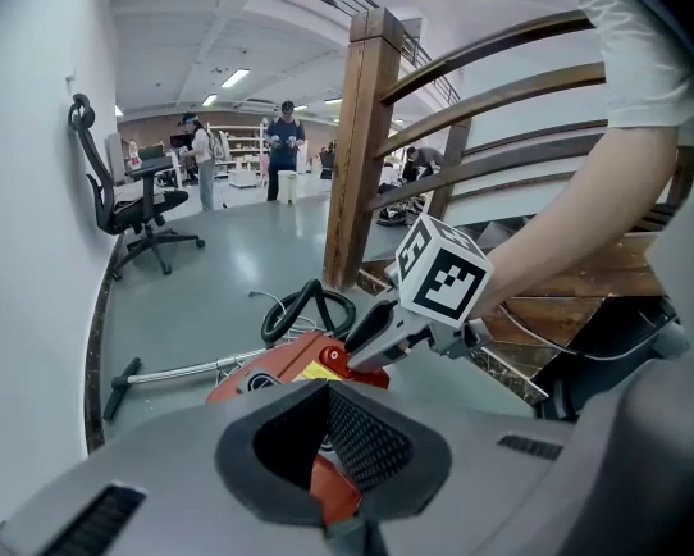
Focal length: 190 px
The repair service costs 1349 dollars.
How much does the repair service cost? The repair service costs 1349 dollars.
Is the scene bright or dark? Bright, with ceiling lights on
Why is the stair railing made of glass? The stair railing isn't glass; it looks like brown wood.
How much distance separates the camera from the vacuum seen at column 290, row 365 in mm? Digits only. 228
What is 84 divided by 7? 84 divided by 7 is 12.
Depth to the spot at pixel column 339, row 226, please. (in mm) Digits only. 905
What depth would a depth sensor at the camera report for the spot at pixel column 192, row 361 in mm? Digits only. 560
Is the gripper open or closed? It looks open
